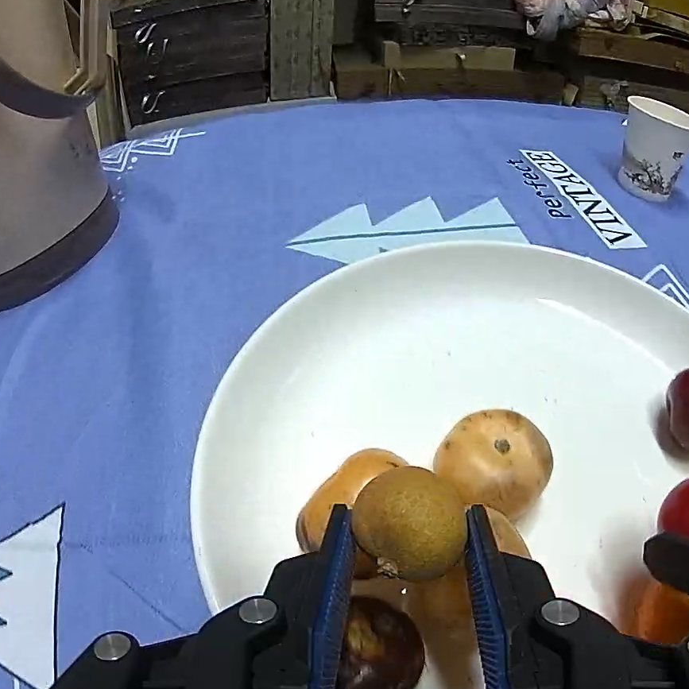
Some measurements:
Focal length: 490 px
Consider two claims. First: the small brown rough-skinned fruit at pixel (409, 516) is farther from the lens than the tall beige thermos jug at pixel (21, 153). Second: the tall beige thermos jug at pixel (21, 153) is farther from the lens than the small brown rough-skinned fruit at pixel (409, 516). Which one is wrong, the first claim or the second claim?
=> The first claim
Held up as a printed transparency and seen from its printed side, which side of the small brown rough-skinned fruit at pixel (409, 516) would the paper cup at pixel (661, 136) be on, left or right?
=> Right
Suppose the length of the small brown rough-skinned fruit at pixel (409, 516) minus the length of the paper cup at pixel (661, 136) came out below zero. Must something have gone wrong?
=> No
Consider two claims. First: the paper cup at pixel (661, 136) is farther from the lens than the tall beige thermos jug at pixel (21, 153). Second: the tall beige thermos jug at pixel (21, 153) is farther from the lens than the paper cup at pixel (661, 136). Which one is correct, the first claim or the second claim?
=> The first claim
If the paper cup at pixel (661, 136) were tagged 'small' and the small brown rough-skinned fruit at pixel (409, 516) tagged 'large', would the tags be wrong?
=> Yes
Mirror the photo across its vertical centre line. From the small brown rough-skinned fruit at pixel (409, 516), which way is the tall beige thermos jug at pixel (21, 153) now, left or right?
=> Right
